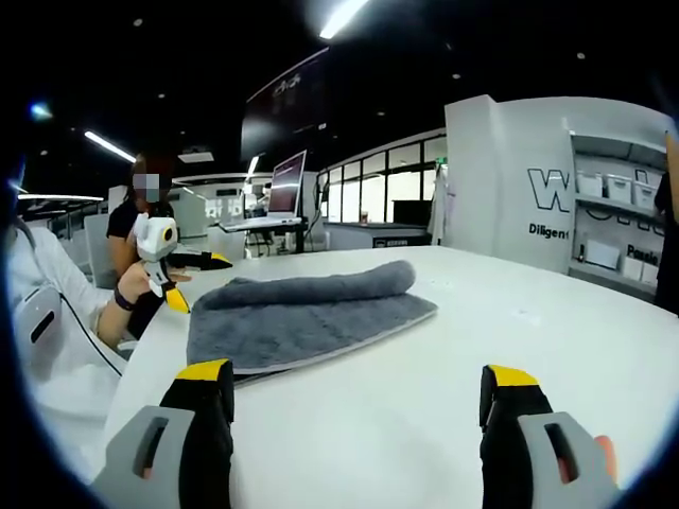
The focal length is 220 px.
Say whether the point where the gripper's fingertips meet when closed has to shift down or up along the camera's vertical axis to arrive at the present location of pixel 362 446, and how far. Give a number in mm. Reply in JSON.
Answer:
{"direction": "down", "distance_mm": 75}

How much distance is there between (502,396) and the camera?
0.066 meters

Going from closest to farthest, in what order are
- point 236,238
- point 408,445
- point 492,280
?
point 408,445, point 492,280, point 236,238

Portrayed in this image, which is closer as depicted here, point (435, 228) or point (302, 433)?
point (302, 433)

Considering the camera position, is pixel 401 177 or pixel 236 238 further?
pixel 401 177

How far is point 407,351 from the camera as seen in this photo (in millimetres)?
248

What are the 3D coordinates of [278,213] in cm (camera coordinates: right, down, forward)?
(-29.7, -20.7, 84.6)

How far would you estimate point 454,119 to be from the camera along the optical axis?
227.8 centimetres

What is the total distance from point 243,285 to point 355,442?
0.292m

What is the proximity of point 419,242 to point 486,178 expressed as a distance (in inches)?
47.01

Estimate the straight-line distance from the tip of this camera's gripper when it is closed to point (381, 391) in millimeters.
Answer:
84

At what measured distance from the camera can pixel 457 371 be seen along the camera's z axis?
203 millimetres

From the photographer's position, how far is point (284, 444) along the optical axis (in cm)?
11.8

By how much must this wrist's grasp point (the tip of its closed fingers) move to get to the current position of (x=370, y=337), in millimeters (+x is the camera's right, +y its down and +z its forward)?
(10, 30, 128)

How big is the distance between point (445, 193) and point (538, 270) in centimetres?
202.3

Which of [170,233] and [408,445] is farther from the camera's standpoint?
[170,233]

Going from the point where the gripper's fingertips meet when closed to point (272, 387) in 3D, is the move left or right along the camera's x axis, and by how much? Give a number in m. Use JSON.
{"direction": "left", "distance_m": 0.087}

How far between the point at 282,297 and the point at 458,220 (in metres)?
2.712

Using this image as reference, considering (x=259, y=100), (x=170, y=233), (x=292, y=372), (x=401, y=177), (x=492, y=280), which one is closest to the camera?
(x=292, y=372)

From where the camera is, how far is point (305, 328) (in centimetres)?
27.2

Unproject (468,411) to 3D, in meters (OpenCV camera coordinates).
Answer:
(0.100, 0.127, 0.145)

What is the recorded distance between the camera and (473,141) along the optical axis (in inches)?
85.53

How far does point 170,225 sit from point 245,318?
0.704ft

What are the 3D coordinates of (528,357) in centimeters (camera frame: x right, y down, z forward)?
(22.2, 11.7, 20.1)

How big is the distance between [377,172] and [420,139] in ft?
4.526

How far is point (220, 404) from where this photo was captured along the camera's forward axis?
2.71 inches

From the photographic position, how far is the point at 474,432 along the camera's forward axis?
0.399 ft
